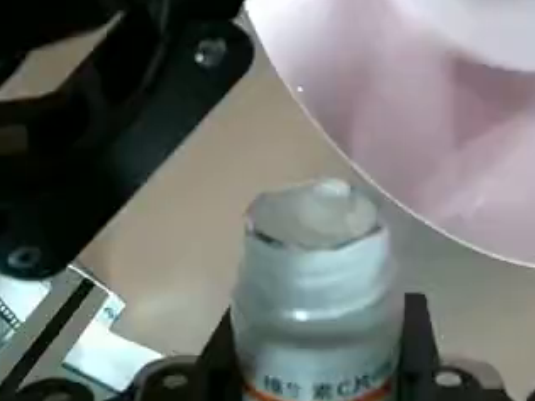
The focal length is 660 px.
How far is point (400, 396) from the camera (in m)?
0.118
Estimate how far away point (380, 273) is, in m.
0.118
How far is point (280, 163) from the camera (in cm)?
45.6
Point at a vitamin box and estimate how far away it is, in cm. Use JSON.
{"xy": [310, 351], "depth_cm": 11.3}
